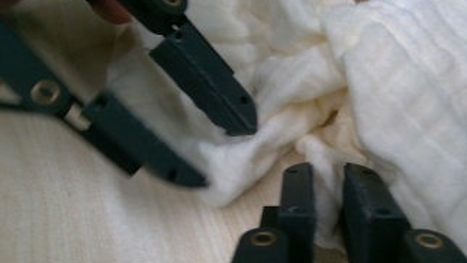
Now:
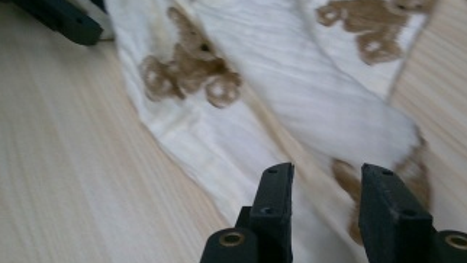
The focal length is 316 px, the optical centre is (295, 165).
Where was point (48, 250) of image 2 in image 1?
out of view
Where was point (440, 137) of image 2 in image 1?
out of view
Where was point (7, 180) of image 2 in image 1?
out of view
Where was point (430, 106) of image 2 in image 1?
out of view
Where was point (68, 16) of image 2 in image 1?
moved
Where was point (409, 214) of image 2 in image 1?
on the gripper
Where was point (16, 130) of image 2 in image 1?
[53, 217]
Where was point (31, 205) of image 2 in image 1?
out of view
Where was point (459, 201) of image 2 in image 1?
out of view
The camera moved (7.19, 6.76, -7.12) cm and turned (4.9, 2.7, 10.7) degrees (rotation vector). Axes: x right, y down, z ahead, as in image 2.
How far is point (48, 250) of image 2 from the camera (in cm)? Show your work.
Match in image 1: out of view, so can't triangulate
Estimated depth ~ 14.7 cm
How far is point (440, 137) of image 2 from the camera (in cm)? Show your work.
Match in image 1: out of view, so can't triangulate
Estimated depth ~ 15.8 cm
